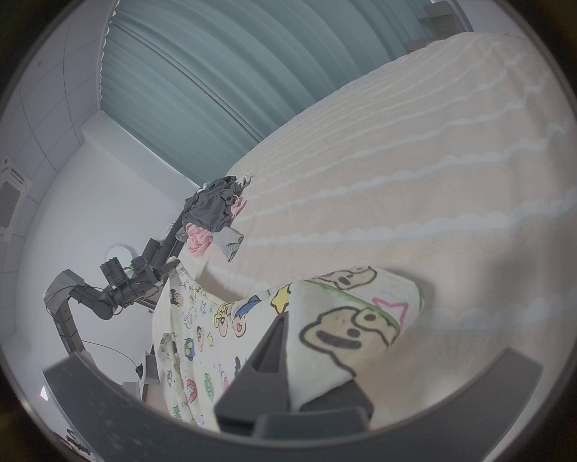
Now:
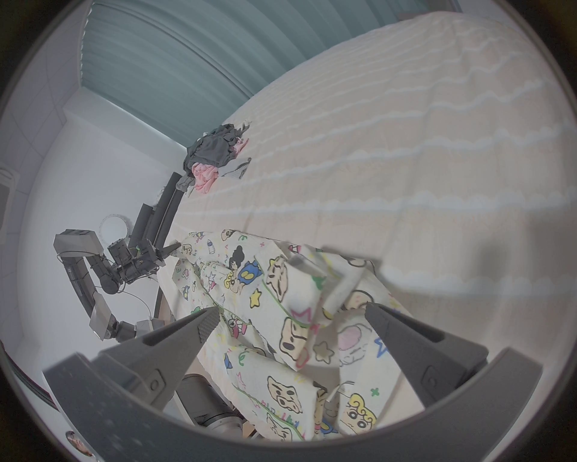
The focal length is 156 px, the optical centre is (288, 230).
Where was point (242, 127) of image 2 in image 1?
[243, 182]
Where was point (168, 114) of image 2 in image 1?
[180, 152]
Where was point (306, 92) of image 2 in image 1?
[314, 146]
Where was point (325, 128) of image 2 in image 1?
[343, 224]
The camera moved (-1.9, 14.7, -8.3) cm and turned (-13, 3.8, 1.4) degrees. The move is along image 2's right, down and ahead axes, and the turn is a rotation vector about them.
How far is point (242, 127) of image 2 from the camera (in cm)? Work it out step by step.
In image 1: (243, 182)
Lens distortion: too large to triangulate
Depth by eye ~ 61.5 cm
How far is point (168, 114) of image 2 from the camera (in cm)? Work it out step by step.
In image 1: (180, 152)
Lens distortion: too large to triangulate
Depth by eye ~ 140.7 cm
